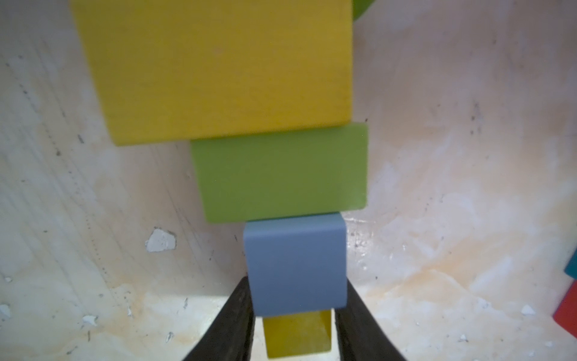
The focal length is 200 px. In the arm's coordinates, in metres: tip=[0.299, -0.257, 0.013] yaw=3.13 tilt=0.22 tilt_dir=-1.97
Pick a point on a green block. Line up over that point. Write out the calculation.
Green block: at (289, 173)
Where the gripper would land: (290, 287)
Gap right in the image ≈ -0.002 m
Gap up in the image ≈ 0.059 m
Image right, in the arm's axes = (cos(yaw), sin(yaw)) = (cos(3.13), sin(3.13)) = (-1.000, 0.012)
Image up, in the arm's axes = (-sin(yaw), cos(yaw)) = (-0.012, -1.000)
Move = gap right × image right + gap up × image up = -0.002 × (-1.000, 0.012) + 0.059 × (-0.012, -1.000) = (0.001, -0.059) m
Goal = tip + move = (0.299, -0.257) + (0.001, -0.059) = (0.300, -0.316) m
Distance to move = √(0.001² + (-0.059)²) = 0.059 m
Lined up before moving (within 0.02 m)? 0.059 ≥ 0.02, so no
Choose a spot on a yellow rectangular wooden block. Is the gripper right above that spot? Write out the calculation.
Yellow rectangular wooden block: at (297, 334)
Where the gripper would land: (290, 287)
Gap right in the image ≈ 0.001 m
Gap up in the image ≈ 0.000 m
Image right, in the arm's axes = (cos(yaw), sin(yaw)) = (cos(3.13), sin(3.13)) = (-1.000, 0.012)
Image up, in the arm's axes = (-sin(yaw), cos(yaw)) = (-0.012, -1.000)
Move = gap right × image right + gap up × image up = 0.001 × (-1.000, 0.012) + 0.000 × (-0.012, -1.000) = (-0.001, 0.000) m
Goal = tip + move = (0.299, -0.257) + (-0.001, 0.000) = (0.298, -0.257) m
Distance to move = √((-0.001)² + 0.000²) = 0.001 m
Lined up (within 0.02 m)? 0.001 < 0.02, so yes
